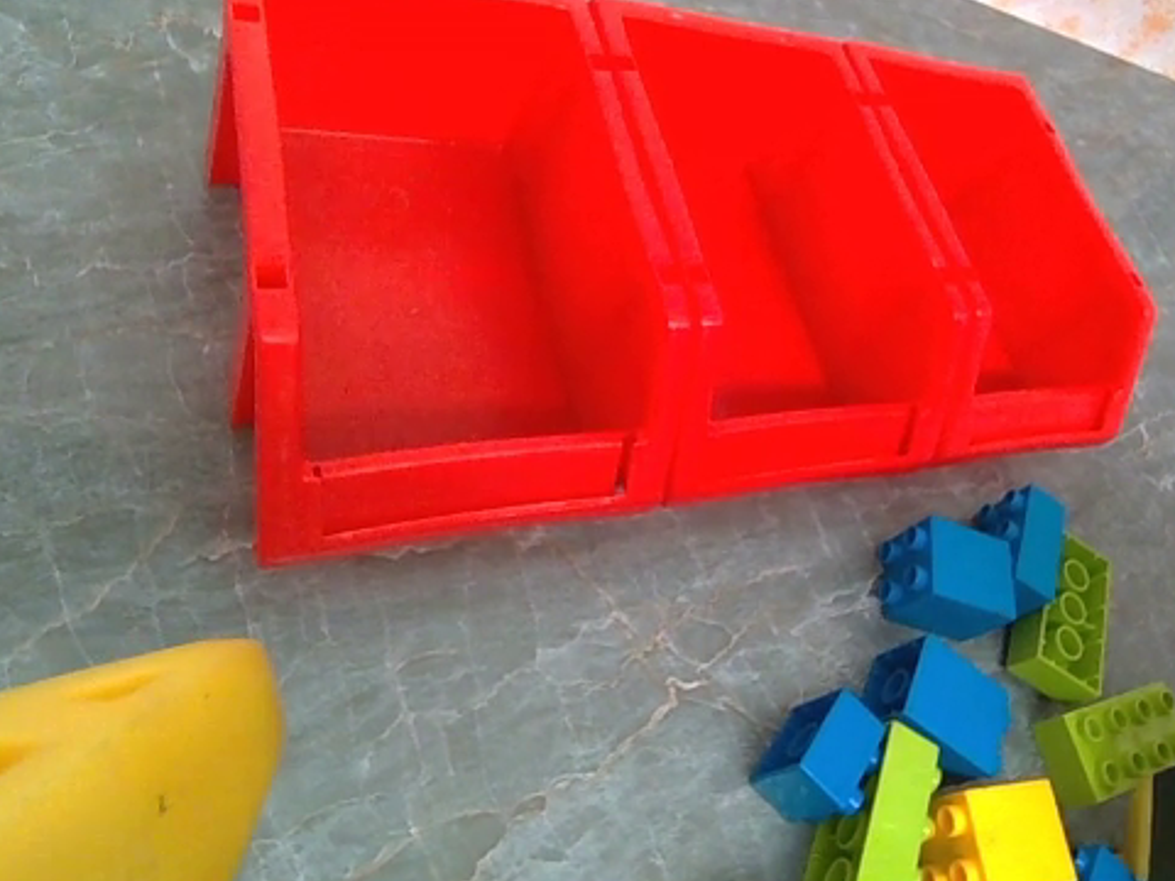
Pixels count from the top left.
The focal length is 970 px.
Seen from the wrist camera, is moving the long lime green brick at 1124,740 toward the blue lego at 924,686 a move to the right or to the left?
left
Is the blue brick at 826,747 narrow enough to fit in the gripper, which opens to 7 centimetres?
yes
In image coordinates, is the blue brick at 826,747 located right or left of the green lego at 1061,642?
left
